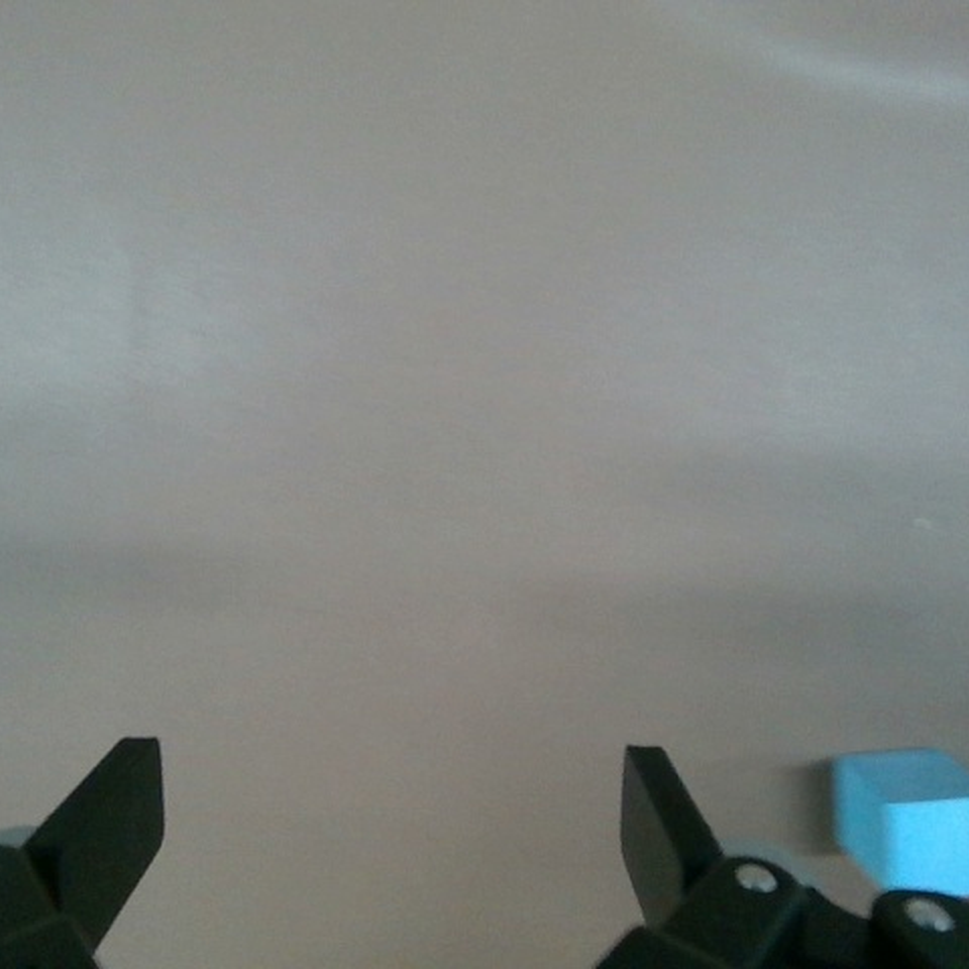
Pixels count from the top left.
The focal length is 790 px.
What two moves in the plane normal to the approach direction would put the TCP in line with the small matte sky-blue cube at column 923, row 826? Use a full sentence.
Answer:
Pointing the fingers straight at the small matte sky-blue cube at column 923, row 826 calls for a shift of 275 mm right and 144 mm down.
